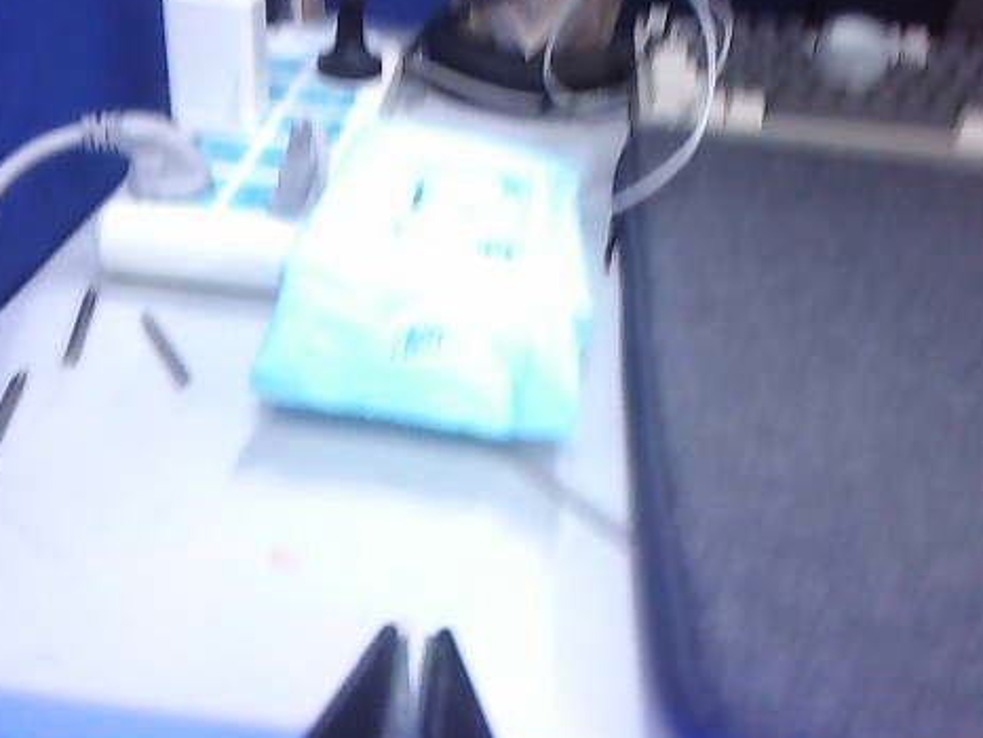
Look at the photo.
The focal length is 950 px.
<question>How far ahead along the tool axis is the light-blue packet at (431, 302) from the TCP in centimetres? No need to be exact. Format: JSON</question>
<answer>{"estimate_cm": 23}</answer>
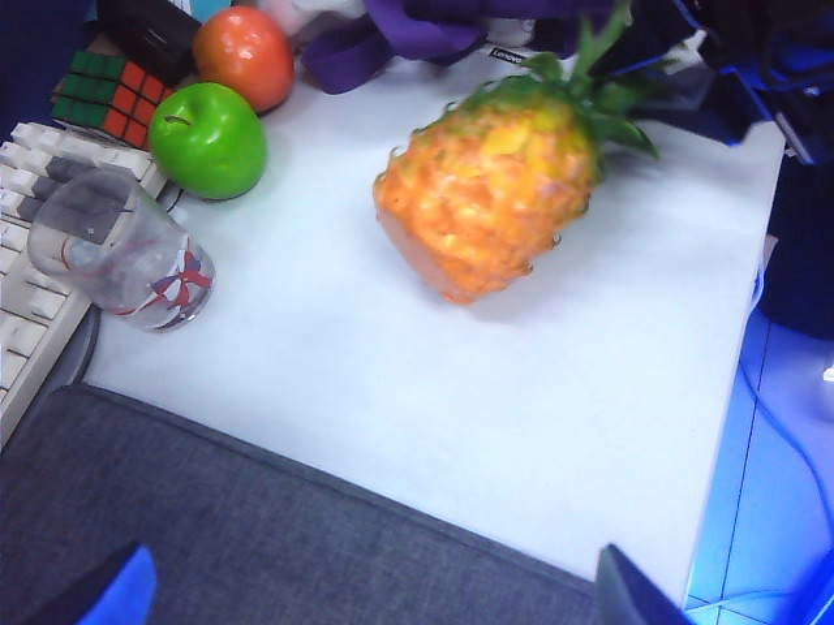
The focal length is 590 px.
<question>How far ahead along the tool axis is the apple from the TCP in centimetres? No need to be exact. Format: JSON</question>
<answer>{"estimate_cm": 35}</answer>
